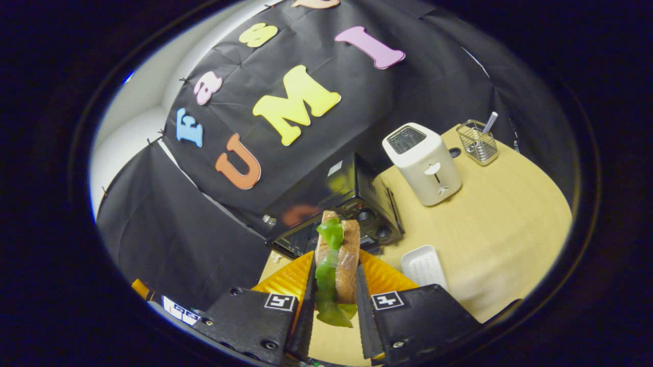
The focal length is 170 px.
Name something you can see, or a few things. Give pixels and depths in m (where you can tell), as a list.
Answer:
- wire basket [477, 142]
- empty white plate [423, 265]: 0.250 m
- oven [331, 204]: 0.317 m
- brown-bread sandwich [338, 255]: 0.110 m
- white toaster [423, 163]: 0.282 m

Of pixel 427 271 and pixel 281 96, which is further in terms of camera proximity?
pixel 281 96

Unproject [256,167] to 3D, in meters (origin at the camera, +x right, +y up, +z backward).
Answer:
(-0.377, 0.115, -0.805)

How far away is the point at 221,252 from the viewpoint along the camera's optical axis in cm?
76.8

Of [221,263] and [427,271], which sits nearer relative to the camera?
[427,271]

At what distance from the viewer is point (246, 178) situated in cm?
84.6

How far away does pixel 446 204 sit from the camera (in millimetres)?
323

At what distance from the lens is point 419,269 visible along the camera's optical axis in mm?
249

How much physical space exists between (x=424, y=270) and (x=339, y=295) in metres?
0.25

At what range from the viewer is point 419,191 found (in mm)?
341

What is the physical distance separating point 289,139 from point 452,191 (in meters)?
0.67

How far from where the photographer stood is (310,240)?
1.726 ft

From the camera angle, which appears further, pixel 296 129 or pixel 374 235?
pixel 296 129

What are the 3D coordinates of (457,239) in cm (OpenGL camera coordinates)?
(26.3, -12.2, -23.6)

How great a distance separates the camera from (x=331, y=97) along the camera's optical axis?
1.838ft

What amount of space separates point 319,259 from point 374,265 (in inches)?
1.65

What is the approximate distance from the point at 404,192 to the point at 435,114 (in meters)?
0.40

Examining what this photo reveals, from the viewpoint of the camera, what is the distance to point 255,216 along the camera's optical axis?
0.98 m
